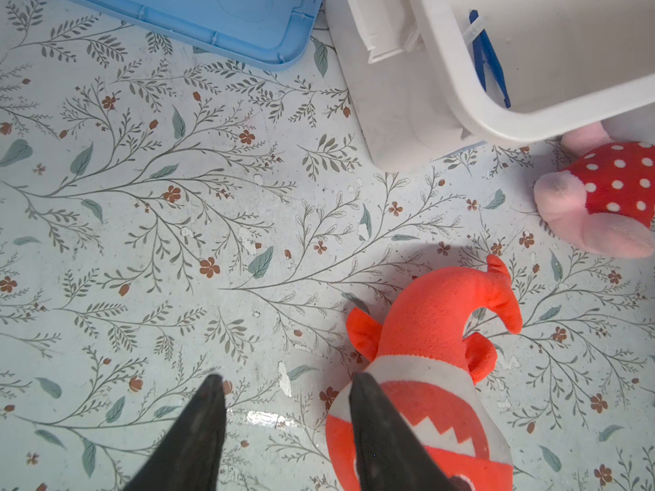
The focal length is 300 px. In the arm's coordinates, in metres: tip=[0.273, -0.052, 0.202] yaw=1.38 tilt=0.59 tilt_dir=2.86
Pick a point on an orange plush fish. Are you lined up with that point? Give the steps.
Orange plush fish: pixel (426, 366)
Going straight down, the gripper lands at: (276, 301)
Gap right in the image ≈ 0.110 m
Gap up in the image ≈ -0.036 m
Image right, in the arm's axes = (cos(yaw), sin(yaw)) = (cos(1.38), sin(1.38)) = (0.190, 0.982)
Image up, in the arm's axes = (-sin(yaw), cos(yaw)) = (-0.982, 0.190)
Move = gap right × image right + gap up × image up = 0.110 × (0.190, 0.982) + (-0.036) × (-0.982, 0.190) = (0.056, 0.101) m
Target = tip + move = (0.273, -0.052) + (0.056, 0.101) = (0.329, 0.049) m
Distance to move = √(0.056² + 0.101²) = 0.115 m
Lined up (within 0.02 m)? 0.115 ≥ 0.02, so no
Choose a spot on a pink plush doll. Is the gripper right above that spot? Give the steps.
Pink plush doll: pixel (615, 186)
Going straight down, the gripper lands at: (276, 301)
Gap right in the image ≈ 0.303 m
Gap up in the image ≈ 0.097 m
Image right, in the arm's axes = (cos(yaw), sin(yaw)) = (cos(1.38), sin(1.38)) = (0.190, 0.982)
Image up, in the arm's axes = (-sin(yaw), cos(yaw)) = (-0.982, 0.190)
Move = gap right × image right + gap up × image up = 0.303 × (0.190, 0.982) + 0.097 × (-0.982, 0.190) = (-0.038, 0.316) m
Target = tip + move = (0.273, -0.052) + (-0.038, 0.316) = (0.235, 0.264) m
Distance to move = √((-0.038)² + 0.316²) = 0.318 m
Lined up (within 0.02 m)? 0.318 ≥ 0.02, so no
